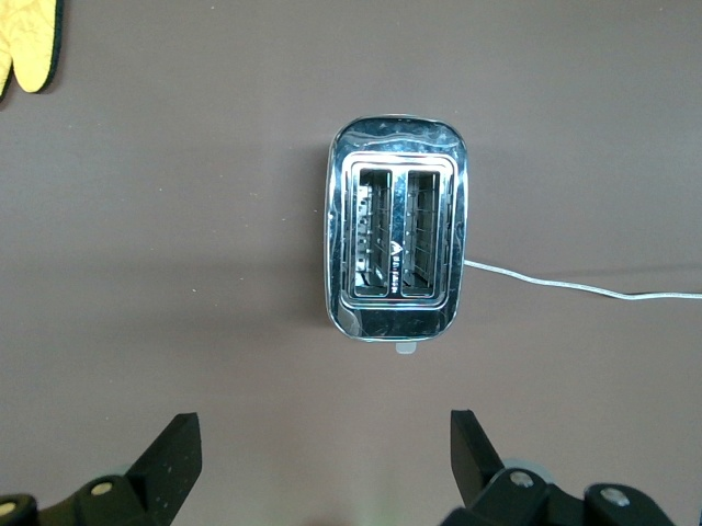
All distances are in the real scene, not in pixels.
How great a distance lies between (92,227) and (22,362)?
0.238 m

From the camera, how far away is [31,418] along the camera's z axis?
2.143 feet

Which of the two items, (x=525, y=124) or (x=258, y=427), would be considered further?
(x=258, y=427)

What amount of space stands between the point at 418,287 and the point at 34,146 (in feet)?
1.877

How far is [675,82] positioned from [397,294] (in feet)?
1.822

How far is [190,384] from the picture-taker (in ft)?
2.166

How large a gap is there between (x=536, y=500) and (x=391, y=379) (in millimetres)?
597

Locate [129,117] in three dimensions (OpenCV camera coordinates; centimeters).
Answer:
(-31.7, -20.9, 59.7)

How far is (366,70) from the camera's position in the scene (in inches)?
23.84

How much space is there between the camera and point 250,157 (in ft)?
2.016

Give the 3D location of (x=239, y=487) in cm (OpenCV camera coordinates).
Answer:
(-18.7, 36.5, 69.1)

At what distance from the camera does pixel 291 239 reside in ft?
2.087

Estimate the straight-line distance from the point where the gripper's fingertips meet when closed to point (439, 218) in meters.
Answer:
0.336

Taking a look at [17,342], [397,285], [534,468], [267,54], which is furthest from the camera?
[534,468]

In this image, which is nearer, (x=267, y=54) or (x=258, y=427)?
(x=267, y=54)

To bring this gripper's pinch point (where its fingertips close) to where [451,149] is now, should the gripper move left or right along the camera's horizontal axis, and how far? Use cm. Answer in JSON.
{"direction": "right", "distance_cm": 11.4}

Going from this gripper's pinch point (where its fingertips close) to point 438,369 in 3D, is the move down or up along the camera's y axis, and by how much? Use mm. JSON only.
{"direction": "down", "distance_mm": 109}

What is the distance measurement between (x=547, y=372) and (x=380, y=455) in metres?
0.308

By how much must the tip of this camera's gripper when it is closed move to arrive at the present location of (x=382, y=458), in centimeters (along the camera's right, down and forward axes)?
(5.8, 26.1, 53.5)

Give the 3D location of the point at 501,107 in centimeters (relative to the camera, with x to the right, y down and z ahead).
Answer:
(21.9, -23.2, 62.4)

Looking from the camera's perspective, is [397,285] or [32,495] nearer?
[397,285]

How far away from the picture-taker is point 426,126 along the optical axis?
17.59 inches

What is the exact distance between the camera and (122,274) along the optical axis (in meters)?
0.629

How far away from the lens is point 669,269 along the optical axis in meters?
0.678

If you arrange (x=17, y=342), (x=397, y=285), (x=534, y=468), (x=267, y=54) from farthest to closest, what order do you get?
(x=534, y=468), (x=17, y=342), (x=267, y=54), (x=397, y=285)

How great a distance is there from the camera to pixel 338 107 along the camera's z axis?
61.1 centimetres

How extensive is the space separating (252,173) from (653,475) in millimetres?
843
